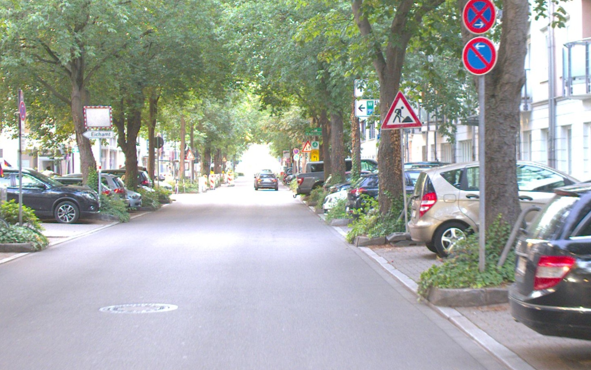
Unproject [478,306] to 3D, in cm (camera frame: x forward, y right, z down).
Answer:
(1469, 194, 127)

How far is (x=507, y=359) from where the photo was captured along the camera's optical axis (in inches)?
428

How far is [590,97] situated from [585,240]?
28625 millimetres

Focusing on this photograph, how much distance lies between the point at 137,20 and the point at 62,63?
11.6ft

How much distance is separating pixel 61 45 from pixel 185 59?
11.5 m

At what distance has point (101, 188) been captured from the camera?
42578 mm

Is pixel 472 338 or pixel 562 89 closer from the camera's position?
pixel 472 338

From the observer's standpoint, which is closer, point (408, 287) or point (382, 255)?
point (408, 287)

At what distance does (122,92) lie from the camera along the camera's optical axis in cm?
5000

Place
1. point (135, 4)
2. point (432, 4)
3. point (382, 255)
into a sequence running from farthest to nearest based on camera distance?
point (135, 4)
point (432, 4)
point (382, 255)

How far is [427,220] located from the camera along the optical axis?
2373cm

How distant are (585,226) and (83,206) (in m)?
33.2

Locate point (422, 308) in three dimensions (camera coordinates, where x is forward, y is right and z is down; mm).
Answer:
(14615, 1333, 1294)

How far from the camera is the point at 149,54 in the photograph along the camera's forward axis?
53.8m

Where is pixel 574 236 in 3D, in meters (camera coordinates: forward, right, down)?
(10.27, 2.06, 0.38)

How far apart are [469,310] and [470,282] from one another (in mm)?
1037

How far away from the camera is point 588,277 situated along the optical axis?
10098mm

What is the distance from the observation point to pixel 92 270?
20245 millimetres

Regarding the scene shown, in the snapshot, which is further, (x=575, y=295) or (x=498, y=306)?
(x=498, y=306)

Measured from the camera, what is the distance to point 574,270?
10.1 m

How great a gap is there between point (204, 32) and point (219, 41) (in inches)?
122

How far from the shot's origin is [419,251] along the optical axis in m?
23.5

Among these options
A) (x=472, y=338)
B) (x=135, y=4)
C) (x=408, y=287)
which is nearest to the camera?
(x=472, y=338)
